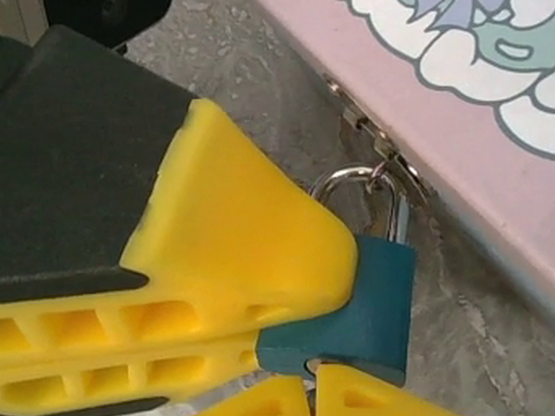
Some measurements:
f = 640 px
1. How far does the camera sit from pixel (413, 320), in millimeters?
Approximately 163 millimeters.
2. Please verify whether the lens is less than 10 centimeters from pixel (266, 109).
No
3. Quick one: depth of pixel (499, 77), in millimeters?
Estimated at 94 millimeters.
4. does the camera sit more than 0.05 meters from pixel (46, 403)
Yes
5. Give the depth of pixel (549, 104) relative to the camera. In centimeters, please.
Approximately 8.9 centimeters.
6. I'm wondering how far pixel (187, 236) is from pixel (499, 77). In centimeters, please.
Somewhere around 5.2 centimeters.
